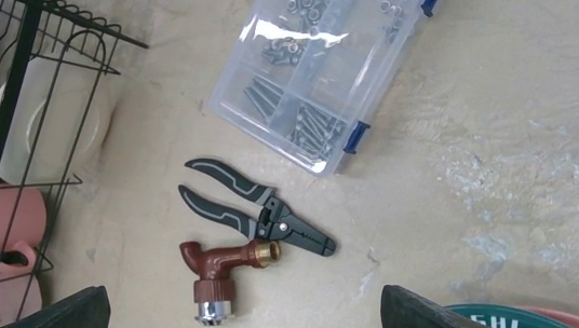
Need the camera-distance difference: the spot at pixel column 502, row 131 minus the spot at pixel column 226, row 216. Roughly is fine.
-9 cm
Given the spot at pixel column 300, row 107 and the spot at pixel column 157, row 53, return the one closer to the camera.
the spot at pixel column 300, row 107
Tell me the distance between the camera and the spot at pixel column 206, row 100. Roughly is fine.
48 cm
